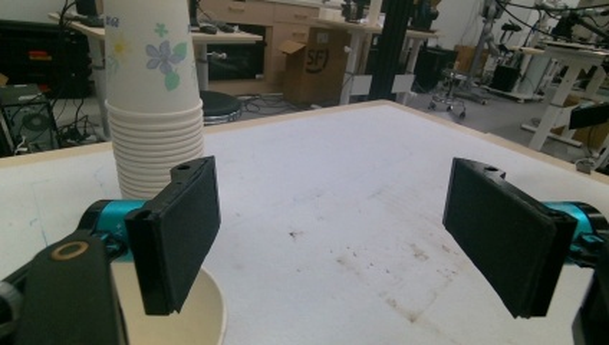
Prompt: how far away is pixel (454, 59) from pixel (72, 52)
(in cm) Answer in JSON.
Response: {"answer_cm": 441.6}

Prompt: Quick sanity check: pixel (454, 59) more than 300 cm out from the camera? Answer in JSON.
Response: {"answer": true}

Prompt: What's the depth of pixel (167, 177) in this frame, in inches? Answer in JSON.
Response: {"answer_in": 9.9}

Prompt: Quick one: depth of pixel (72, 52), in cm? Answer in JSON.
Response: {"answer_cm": 218.5}

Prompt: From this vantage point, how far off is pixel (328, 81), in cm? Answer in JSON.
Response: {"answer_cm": 281.1}

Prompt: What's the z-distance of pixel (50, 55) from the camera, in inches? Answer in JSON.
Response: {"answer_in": 83.9}

